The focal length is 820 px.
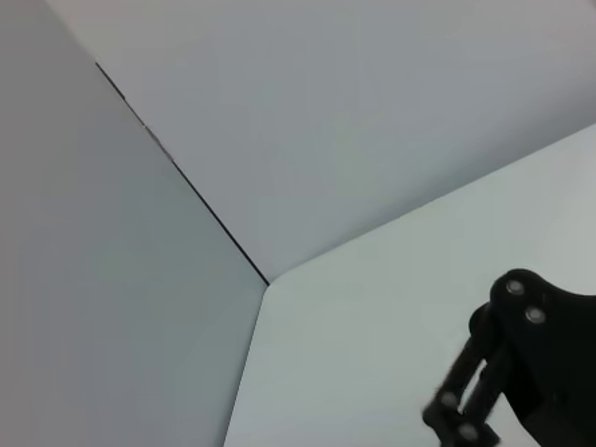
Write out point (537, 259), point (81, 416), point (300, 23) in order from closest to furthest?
point (81, 416) < point (537, 259) < point (300, 23)

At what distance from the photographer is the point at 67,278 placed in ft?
2.023

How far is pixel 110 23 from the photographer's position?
773 mm

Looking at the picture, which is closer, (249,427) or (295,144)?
(249,427)

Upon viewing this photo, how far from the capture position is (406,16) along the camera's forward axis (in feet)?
2.467

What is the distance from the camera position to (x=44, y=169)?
65.1cm

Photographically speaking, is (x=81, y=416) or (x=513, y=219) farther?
(x=513, y=219)

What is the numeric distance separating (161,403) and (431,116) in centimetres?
37.0

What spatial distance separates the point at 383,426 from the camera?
583 mm

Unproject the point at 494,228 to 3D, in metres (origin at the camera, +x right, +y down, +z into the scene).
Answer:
(0.165, 0.005, 0.706)

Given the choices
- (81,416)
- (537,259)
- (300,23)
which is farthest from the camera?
(300,23)

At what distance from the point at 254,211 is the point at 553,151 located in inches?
11.56

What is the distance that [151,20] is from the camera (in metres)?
0.769

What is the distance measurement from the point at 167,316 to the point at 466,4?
379 mm

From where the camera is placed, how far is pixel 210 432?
2.245 feet

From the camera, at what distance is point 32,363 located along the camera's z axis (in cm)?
54.7

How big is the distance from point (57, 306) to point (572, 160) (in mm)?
445

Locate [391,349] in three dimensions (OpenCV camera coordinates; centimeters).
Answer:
(7.4, 10.0, 65.0)

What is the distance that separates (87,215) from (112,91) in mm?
171

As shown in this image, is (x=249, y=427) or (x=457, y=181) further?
(x=457, y=181)

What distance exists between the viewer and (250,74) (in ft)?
2.581

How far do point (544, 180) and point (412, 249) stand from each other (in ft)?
0.412

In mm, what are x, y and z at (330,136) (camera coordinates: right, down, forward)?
(32, -85, 809)
